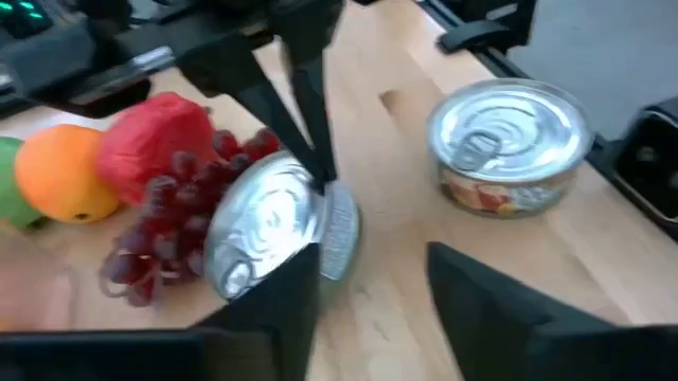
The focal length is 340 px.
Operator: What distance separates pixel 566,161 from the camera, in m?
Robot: roughly 0.173 m
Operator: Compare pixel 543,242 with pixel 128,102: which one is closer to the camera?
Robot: pixel 128,102
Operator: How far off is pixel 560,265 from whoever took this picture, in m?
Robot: roughly 0.177 m
